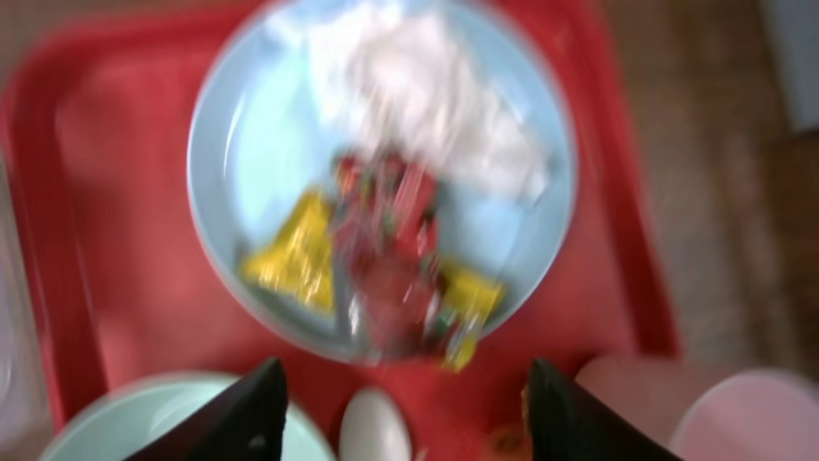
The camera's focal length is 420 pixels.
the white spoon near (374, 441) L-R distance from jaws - Left by 1.6 cm
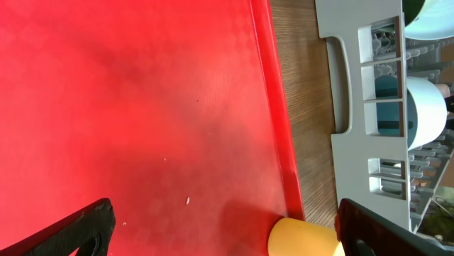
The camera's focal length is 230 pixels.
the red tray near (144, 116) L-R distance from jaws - Left by 6.6 cm
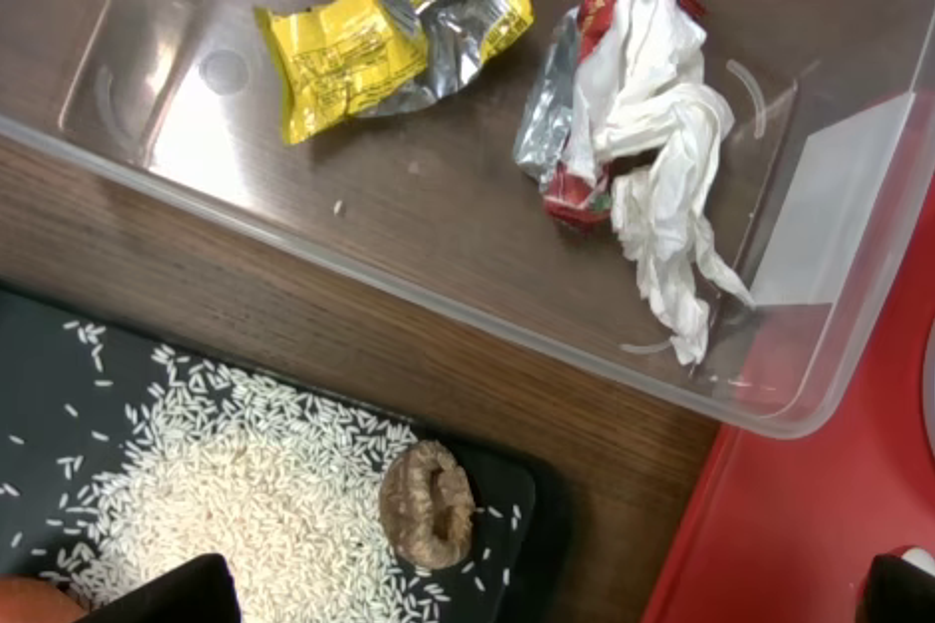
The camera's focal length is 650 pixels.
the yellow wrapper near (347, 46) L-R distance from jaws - Left by 8.0 cm
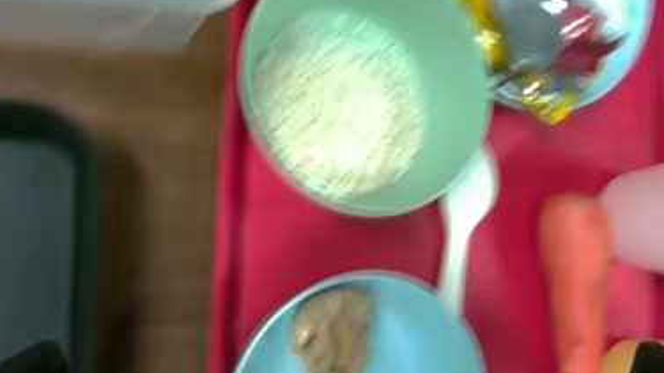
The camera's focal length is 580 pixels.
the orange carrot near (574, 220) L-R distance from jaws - Right by 11.9 cm
